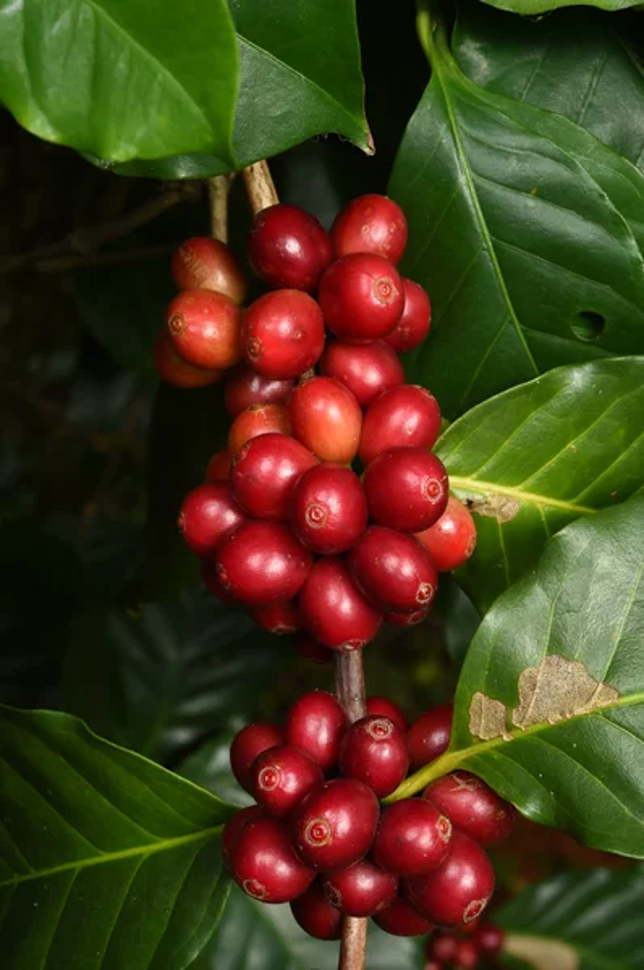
**How far does the camera sit from the cluster of red coffee cherries seen at column 319, row 429, in metres? Digits only.**
0.252

**How far does the camera sit from the coffee cherry seen at column 455, row 885, in metres? Digits only.**
0.251

**How far does the camera sit from the spot at pixel column 358, row 629, in metres? Digits only.**
0.252

**How far does the camera sit from the spot at pixel column 0, row 37, in metres? Digits only.**
0.228

**How far does the camera sit from the spot at pixel column 620, row 776, in metres? Digits only.**
0.258

**How far does the camera sit from the spot at pixel column 256, row 458, in metres? Digits only.**
0.248

**Estimate the distance that separates the cluster of red coffee cherries seen at column 319, row 429 and the coffee cherry seen at column 455, row 885. Give it in metres. Digits only.**
0.075

**Kindly provide the distance between the spot at pixel column 0, row 37 and the spot at pixel column 620, row 776. Give it in metres. Digits only.**
0.150

